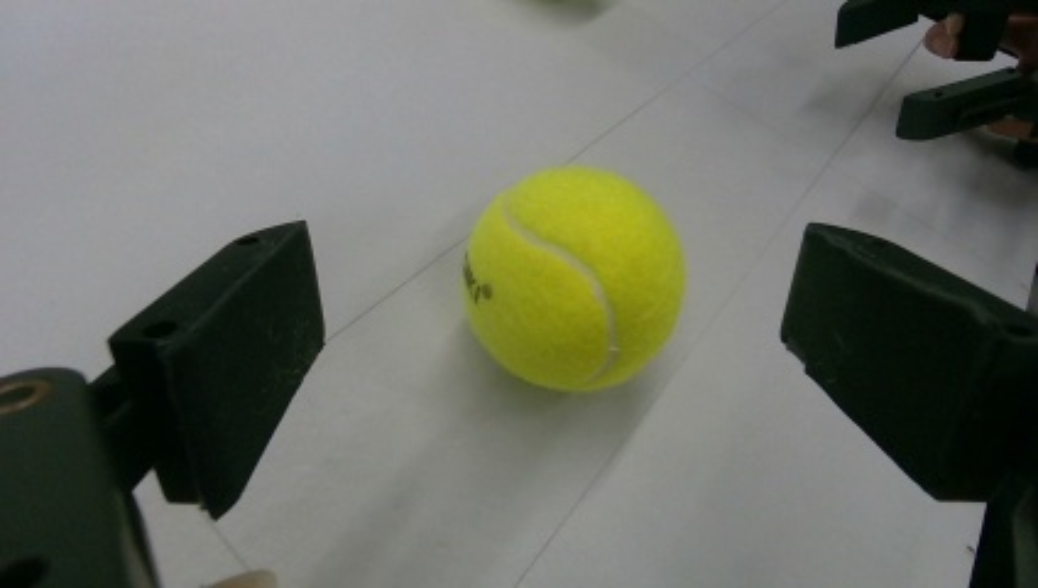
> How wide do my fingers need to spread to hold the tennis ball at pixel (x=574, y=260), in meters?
around 0.061 m
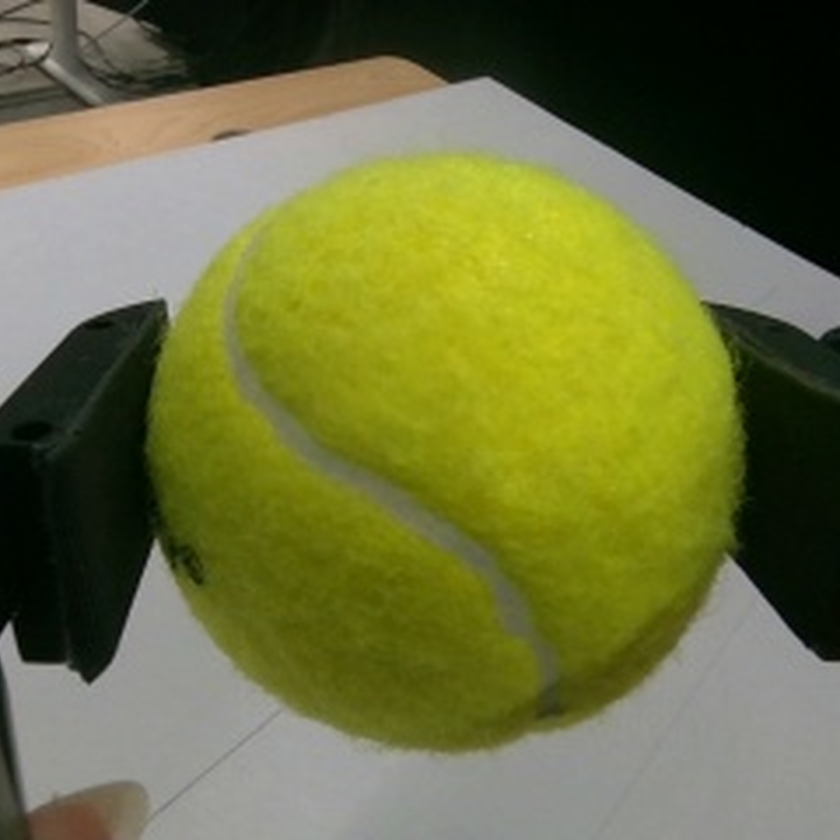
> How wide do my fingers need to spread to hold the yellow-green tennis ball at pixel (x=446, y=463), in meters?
around 0.053 m
